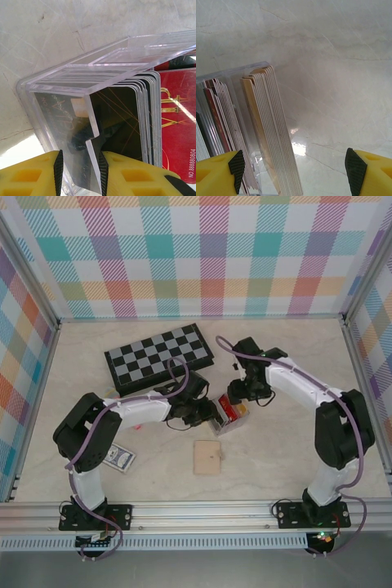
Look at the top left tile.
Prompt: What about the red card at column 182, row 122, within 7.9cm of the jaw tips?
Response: yes

